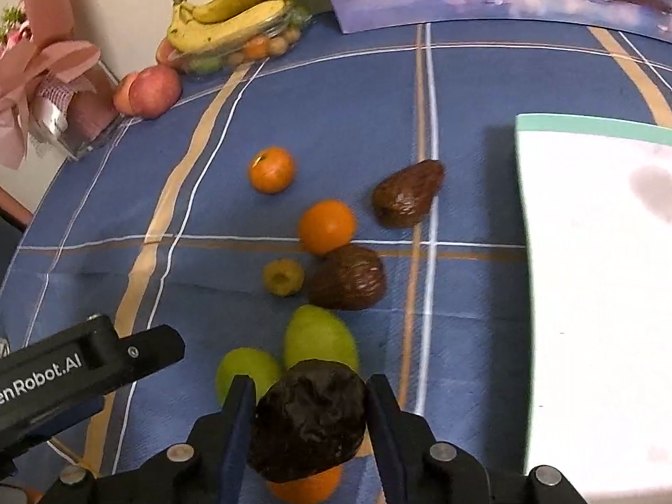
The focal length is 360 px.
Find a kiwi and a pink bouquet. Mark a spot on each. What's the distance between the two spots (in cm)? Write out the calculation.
Kiwi: pixel (283, 278), depth ≈ 21.2 cm
Pink bouquet: pixel (32, 82), depth ≈ 31.3 cm
Gap across the image ≈ 44.1 cm
Depth gap = 31.3 - 21.2 = 10.1 cm
Total distance = sqrt(gap across the image^2 + depth gap^2) = sqrt(44.1^2 + 10.1^2) = 45.2 cm
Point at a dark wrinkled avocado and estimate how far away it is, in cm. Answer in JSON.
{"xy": [307, 421], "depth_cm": 10.3}
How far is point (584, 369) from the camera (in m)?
0.14
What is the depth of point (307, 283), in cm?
22.1
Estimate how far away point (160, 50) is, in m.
0.42
